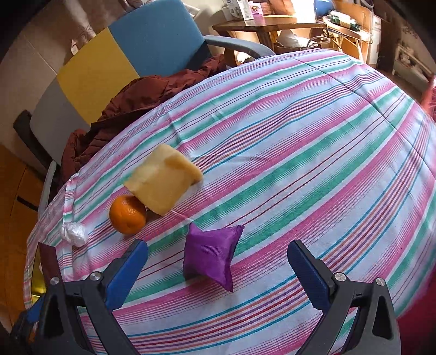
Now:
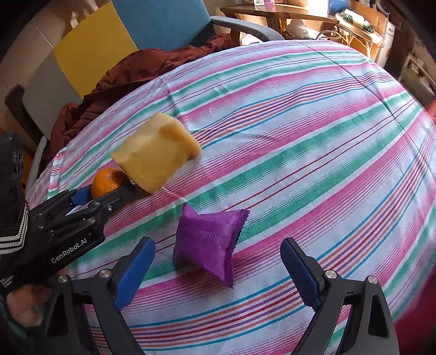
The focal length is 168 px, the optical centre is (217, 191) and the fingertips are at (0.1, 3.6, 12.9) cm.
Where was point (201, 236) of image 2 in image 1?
[204, 249]
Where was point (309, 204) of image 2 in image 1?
[300, 216]
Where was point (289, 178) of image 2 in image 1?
[281, 194]
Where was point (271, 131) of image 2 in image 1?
[263, 152]
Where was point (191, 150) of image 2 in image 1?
[194, 176]
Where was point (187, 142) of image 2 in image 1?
[190, 169]
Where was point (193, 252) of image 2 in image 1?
[198, 263]
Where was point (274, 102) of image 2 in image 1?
[266, 123]
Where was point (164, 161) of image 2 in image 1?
[171, 187]
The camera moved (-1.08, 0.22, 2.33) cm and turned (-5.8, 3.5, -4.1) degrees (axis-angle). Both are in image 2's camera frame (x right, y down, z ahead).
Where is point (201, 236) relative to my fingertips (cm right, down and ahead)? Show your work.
In image 1: (204, 249)
Lens distortion: small
Without the rotation = (204, 249) rotated by (5.8, -3.5, 4.1) degrees = (191, 229)
Parallax in x = 191 - 201 = -10 px
Pixels from centre = 191 - 217 = -26 px
Depth = (focal length × move right - pixels from centre × move ahead) / parallax = (168 × (-1.08) - (-26) × 2.33) / (-10) = (-181.44 - (-60.58)) / (-10) = -120.86 / (-10) = 12.1 cm
Right of the camera = (x - centre x) × depth / focal length = (201 - 217) × 12.1 / 168 = -1.2 cm
Down from the camera = (y - centre y) × depth / focal length = (236 - 191) × 12.1 / 168 = 3.2 cm
From the fingertips = (right, down, depth) - fingertips = (-1.2, 3.2, 12.1) - (0.1, 3.6, 12.9) = (-1.3, -0.4, -0.8) cm
If I closed now, would that point be between the fingertips? yes
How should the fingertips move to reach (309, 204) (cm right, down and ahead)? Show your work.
In image 1: (300, 216)
Lens distortion: too large to triangulate
Estimated depth ≈ 13.2 cm
Right of the camera ≈ 8.1 cm
Down from the camera ≈ 1.2 cm
From the fingertips = (right, down, depth) - fingertips = (8.1, 1.2, 13.2) - (0.1, 3.6, 12.9) = (8.0, -2.4, 0.3) cm
If I closed now, would that point be between the fingertips? no
